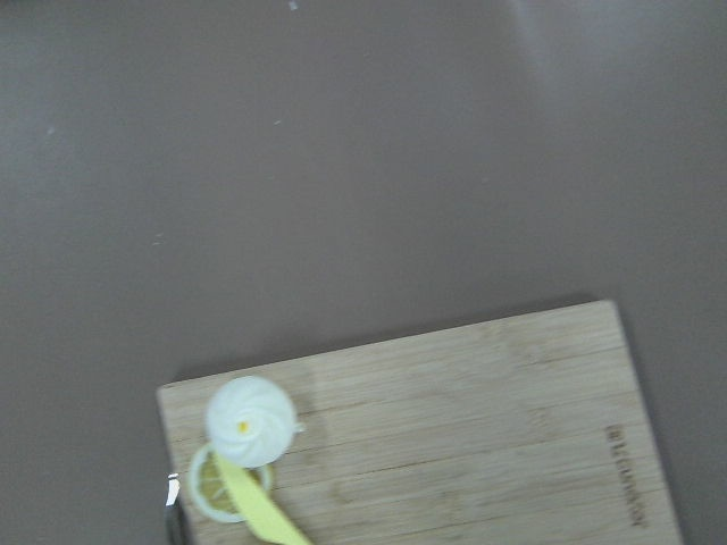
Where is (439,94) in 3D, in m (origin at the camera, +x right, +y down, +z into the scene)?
(0.056, -0.136, 0.398)

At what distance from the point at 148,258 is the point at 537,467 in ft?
1.049

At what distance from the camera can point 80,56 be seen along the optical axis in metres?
0.419

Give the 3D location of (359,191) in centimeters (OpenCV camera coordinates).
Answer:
(-0.3, -6.3, 39.6)

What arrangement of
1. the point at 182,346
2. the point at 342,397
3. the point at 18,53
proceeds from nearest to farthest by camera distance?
the point at 342,397, the point at 182,346, the point at 18,53

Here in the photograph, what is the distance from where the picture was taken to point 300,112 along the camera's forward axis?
0.404m

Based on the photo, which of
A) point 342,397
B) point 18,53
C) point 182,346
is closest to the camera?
point 342,397

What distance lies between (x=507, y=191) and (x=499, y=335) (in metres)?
0.107

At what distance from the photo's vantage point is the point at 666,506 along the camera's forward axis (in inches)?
13.88

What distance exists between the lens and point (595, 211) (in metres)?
0.383

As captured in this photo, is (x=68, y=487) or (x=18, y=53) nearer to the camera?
(x=68, y=487)

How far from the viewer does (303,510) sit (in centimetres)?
36.5

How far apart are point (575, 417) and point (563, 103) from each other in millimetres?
226

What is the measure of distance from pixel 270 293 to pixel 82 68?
9.31 inches

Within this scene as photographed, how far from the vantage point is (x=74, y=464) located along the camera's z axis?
39.4 cm

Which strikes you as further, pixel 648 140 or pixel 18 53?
pixel 18 53

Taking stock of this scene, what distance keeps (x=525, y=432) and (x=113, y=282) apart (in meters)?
0.321

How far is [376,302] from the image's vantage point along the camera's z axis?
389mm

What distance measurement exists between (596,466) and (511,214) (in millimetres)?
184

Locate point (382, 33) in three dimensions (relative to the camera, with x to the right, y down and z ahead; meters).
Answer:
(0.014, -0.185, 0.404)

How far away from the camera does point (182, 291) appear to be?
0.399 meters

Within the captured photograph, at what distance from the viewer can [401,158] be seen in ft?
1.299
